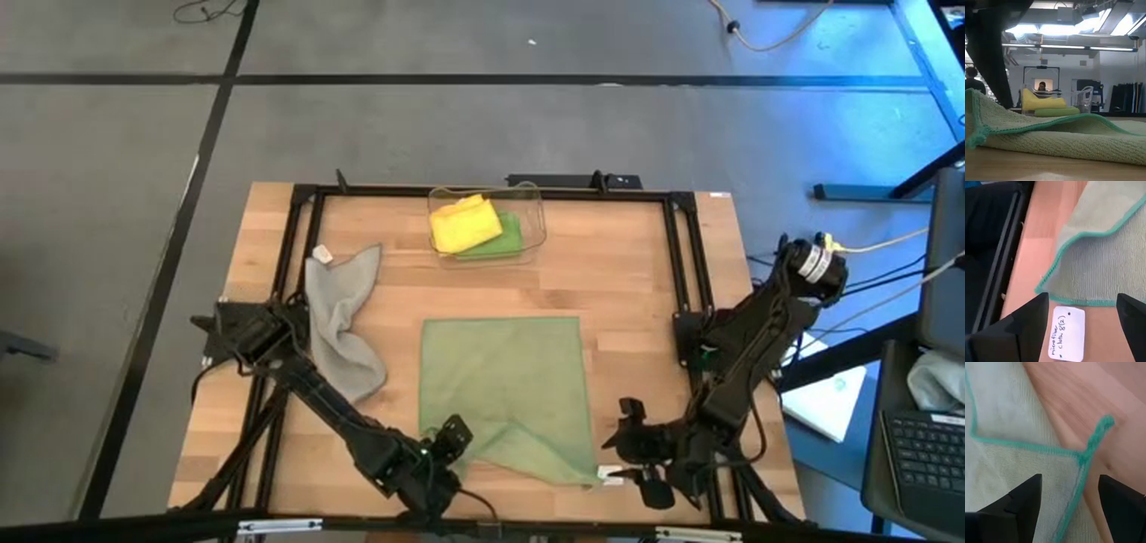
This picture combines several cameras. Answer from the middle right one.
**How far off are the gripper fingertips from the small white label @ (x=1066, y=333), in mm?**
72 millimetres

